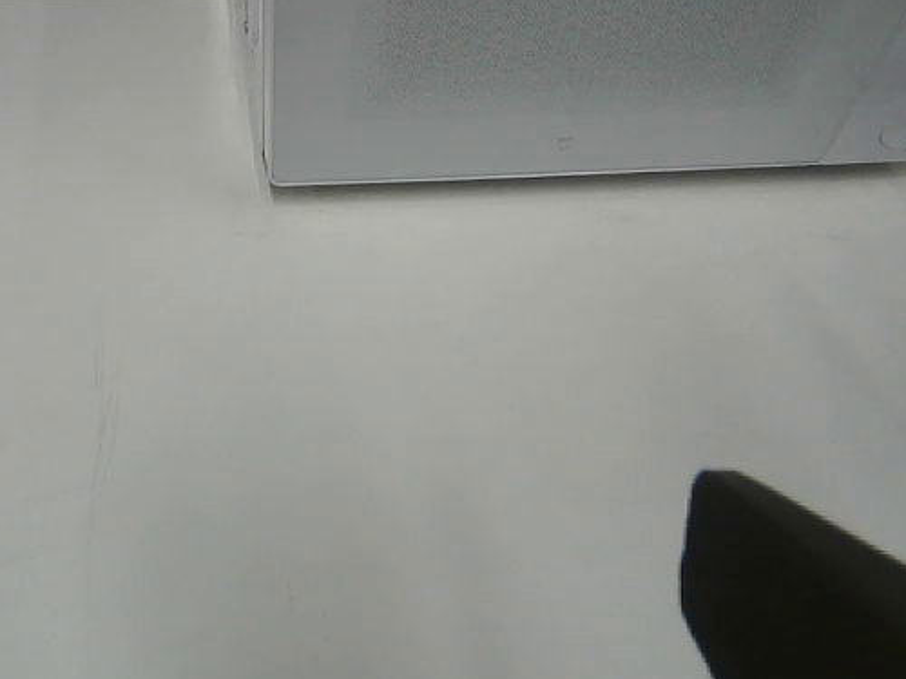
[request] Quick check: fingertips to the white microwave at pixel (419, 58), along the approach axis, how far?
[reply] Around 38.0 centimeters to go.
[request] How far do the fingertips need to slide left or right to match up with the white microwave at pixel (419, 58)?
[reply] That's 5.2 centimeters right.
